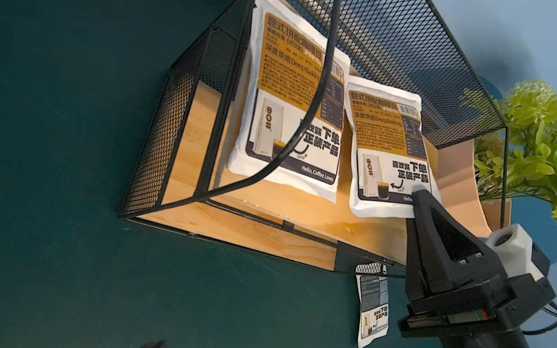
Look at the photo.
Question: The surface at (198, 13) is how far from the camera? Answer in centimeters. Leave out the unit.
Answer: 36.7

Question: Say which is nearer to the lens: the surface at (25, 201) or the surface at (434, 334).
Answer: surface at (434, 334)

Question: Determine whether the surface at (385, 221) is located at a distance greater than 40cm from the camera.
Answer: no

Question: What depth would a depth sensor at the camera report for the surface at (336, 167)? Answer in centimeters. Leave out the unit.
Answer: 22.8

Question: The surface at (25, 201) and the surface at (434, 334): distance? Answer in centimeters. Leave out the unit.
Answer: 31.7

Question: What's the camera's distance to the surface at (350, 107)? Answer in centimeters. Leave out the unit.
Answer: 24.9

